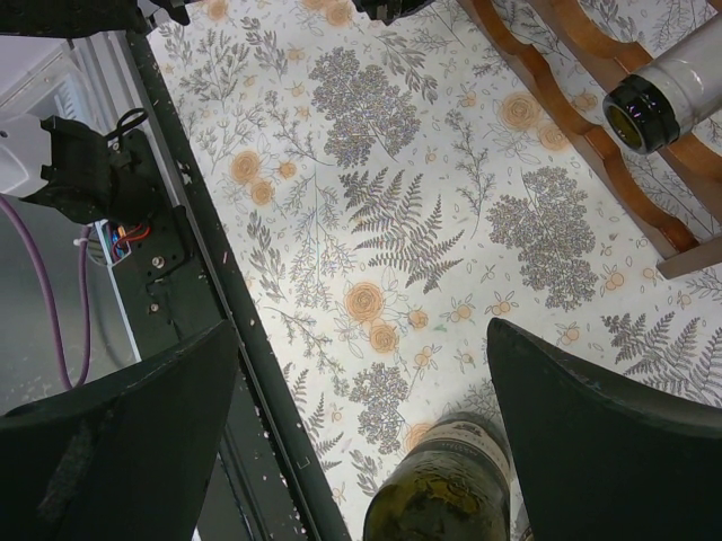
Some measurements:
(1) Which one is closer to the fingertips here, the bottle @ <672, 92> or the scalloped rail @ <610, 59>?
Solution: The bottle.
